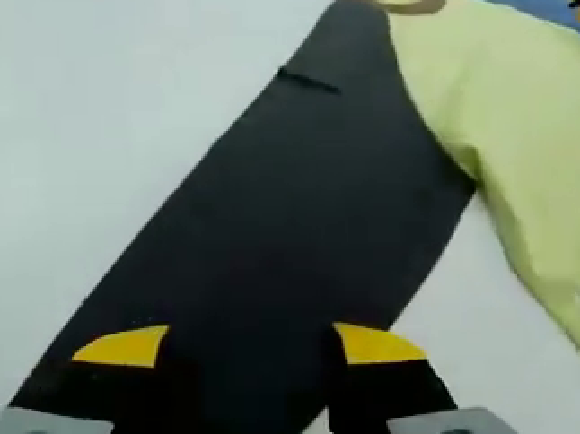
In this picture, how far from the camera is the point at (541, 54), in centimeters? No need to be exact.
Approx. 30 cm
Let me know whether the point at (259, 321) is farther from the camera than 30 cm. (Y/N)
N
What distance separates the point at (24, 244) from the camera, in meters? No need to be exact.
Approx. 0.17 m
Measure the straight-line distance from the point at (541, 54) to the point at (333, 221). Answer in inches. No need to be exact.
Approx. 12 in
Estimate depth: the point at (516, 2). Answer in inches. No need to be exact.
Approx. 14 in
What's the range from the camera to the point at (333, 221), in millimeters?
Approx. 192 mm
